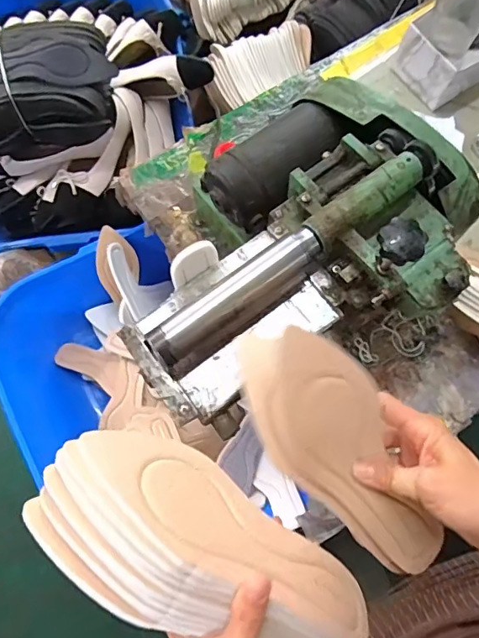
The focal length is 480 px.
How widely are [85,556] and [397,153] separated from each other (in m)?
0.451

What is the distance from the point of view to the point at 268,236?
495 mm

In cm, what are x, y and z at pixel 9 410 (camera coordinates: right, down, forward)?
(-38.3, 15.3, 80.8)

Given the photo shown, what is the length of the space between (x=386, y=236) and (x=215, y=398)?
0.207 m

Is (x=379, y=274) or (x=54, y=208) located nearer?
(x=379, y=274)

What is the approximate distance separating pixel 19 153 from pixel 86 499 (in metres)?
0.788

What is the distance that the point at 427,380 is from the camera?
0.665 metres

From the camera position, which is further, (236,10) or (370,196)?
(236,10)

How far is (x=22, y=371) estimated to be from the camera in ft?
2.832

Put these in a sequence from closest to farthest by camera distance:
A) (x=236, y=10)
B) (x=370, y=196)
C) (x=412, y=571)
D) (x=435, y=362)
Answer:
(x=412, y=571)
(x=370, y=196)
(x=435, y=362)
(x=236, y=10)

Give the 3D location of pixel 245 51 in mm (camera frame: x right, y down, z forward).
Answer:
(14, -569, 994)

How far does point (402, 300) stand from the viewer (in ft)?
1.591

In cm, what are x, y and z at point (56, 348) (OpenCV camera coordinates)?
(-35.7, 5.7, 94.0)

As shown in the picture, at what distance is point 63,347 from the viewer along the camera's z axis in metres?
0.947

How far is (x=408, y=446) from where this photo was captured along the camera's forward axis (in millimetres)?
372

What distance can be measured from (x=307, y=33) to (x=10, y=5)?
63.7 centimetres

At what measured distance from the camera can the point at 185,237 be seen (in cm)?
72.8

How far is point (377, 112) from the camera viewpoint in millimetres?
534

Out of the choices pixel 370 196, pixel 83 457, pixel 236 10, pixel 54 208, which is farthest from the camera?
pixel 236 10

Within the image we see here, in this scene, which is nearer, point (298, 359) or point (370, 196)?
point (298, 359)

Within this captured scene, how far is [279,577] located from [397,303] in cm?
29.0

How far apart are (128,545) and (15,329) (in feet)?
2.240

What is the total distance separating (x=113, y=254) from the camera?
854 millimetres
